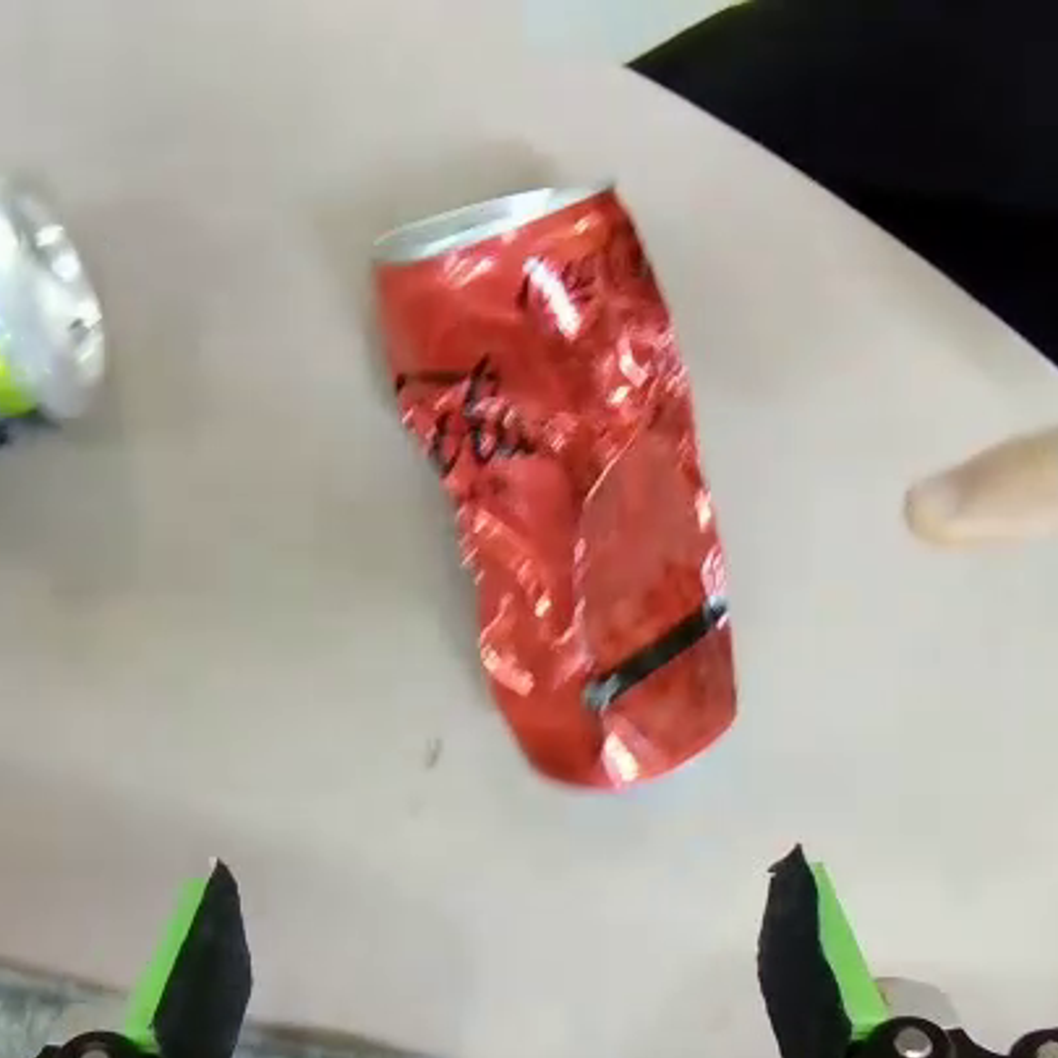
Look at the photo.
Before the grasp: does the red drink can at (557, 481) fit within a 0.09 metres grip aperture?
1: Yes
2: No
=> 1
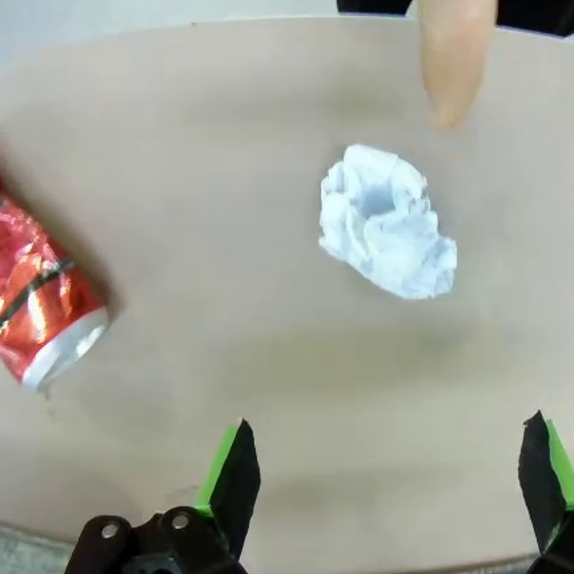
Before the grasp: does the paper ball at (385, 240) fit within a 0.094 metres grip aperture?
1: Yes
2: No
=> 1
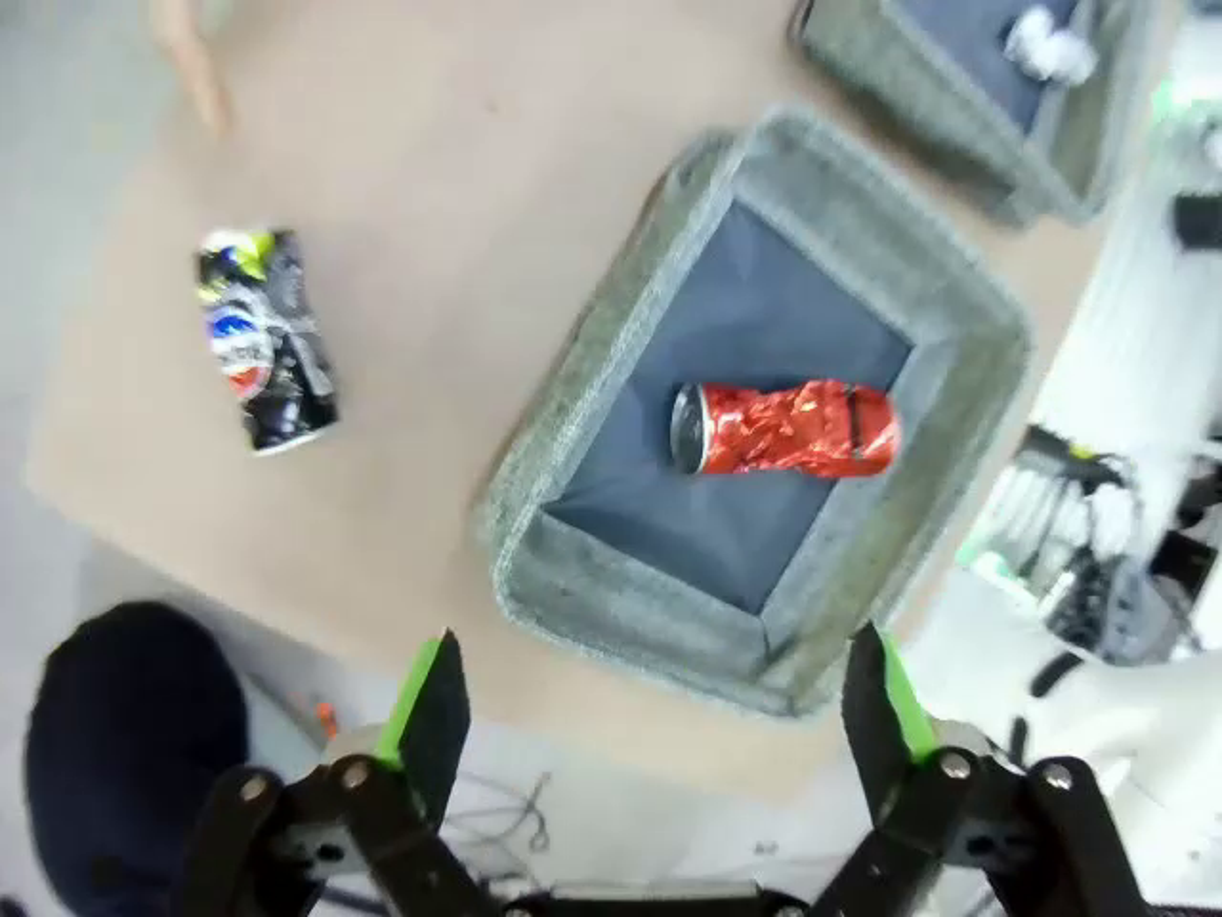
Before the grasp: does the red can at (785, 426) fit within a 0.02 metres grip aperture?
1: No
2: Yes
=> 1
